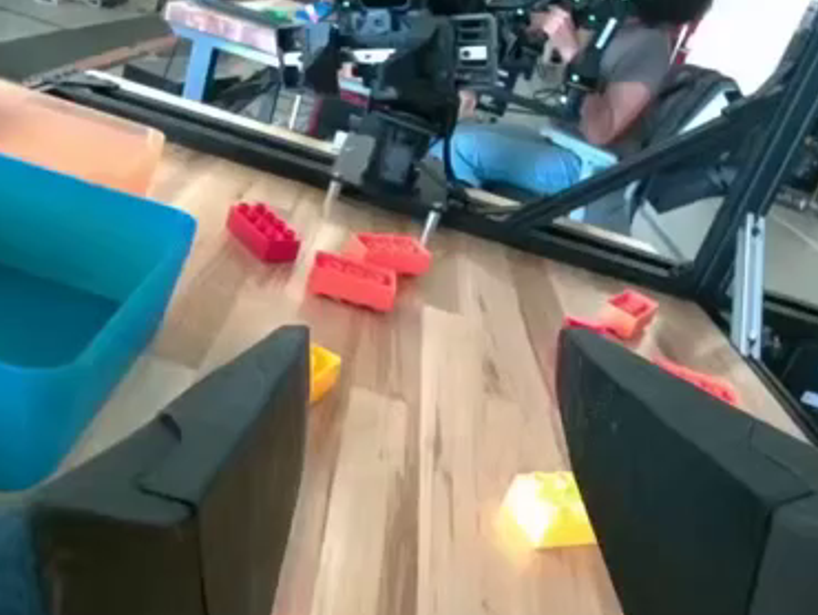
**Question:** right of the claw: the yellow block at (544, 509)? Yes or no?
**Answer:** yes

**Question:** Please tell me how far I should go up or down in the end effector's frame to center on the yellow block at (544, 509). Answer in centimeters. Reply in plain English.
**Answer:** The TCP, moving up or down in the gripper's own frame to center on the yellow block at (544, 509), needs to go 19.1 centimeters down.

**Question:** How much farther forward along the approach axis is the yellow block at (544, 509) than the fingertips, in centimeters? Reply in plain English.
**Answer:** Counting only the direction the gripper points, the yellow block at (544, 509) is ahead of the jaw tips by 19.1 centimeters.

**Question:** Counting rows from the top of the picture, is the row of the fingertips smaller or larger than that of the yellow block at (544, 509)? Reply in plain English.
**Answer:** The row number is smaller for the fingertips.

